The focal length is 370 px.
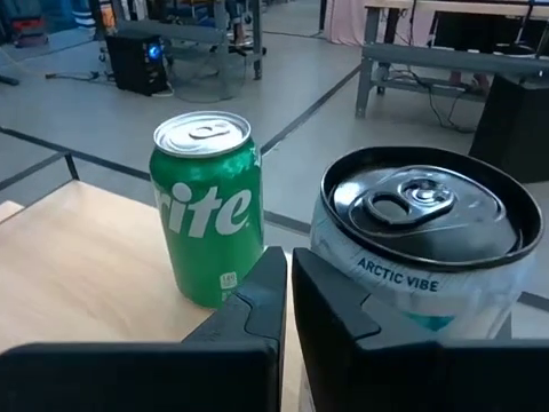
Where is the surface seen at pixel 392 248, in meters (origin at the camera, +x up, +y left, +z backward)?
(-0.010, -0.027, -0.085)

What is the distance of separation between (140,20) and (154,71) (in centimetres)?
60.9

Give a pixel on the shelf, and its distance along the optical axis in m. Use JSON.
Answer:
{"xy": [47, 252], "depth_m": 0.303}

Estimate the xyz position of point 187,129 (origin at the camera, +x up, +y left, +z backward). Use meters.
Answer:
(0.043, 0.050, -0.209)

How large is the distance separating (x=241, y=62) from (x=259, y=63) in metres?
0.162

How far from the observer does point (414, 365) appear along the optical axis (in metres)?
0.040

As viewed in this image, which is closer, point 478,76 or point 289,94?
point 478,76

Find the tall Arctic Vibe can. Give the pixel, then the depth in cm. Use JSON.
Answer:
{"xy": [423, 269], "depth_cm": 8.1}

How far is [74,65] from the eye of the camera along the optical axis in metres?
3.725

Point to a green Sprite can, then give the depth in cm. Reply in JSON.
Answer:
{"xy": [206, 212], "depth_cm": 19.9}

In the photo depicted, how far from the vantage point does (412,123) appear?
2.671 meters

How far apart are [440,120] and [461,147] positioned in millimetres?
347

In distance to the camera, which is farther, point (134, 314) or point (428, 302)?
point (134, 314)

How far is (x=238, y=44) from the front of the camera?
3382 millimetres

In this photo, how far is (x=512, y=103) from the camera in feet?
5.945

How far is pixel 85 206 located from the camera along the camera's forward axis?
1.162 feet

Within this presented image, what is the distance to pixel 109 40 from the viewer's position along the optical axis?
3009 millimetres

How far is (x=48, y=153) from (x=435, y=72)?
271.4cm

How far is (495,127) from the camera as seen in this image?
6.355 ft

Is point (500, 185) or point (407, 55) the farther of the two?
point (407, 55)
